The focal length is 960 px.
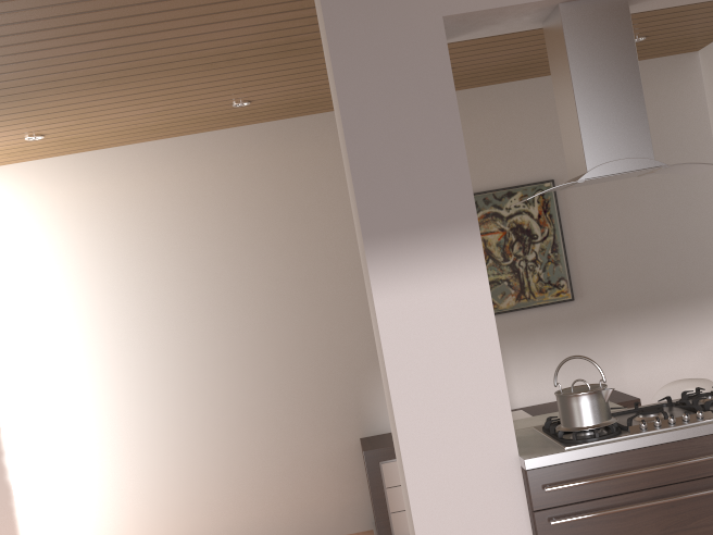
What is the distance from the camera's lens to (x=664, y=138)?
6312mm

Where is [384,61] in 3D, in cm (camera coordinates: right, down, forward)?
(10, -70, 330)

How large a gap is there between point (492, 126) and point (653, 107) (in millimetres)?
1077

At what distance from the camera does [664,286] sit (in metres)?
6.29

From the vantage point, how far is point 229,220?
619 centimetres

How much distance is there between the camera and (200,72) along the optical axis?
4.64 metres

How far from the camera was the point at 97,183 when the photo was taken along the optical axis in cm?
617

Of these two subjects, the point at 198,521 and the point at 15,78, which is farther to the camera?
the point at 198,521

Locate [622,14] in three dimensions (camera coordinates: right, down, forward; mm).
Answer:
(937, -890, 3406)

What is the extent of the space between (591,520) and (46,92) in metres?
3.07

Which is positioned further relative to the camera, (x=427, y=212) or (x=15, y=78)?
(x=15, y=78)

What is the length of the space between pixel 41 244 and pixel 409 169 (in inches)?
141

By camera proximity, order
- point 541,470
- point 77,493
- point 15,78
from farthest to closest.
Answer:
point 77,493, point 15,78, point 541,470

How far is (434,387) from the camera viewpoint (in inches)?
129

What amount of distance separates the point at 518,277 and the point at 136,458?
271 centimetres

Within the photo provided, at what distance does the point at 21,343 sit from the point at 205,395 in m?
1.19

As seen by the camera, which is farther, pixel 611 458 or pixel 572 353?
pixel 572 353

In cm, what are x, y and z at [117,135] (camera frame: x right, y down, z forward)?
(-141, -78, 582)

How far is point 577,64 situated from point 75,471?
4239 mm

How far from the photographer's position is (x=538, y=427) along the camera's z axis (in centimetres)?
370

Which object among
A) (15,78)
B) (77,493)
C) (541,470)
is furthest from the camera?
(77,493)

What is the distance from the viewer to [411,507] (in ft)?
10.7

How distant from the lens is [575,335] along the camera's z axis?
20.5 feet
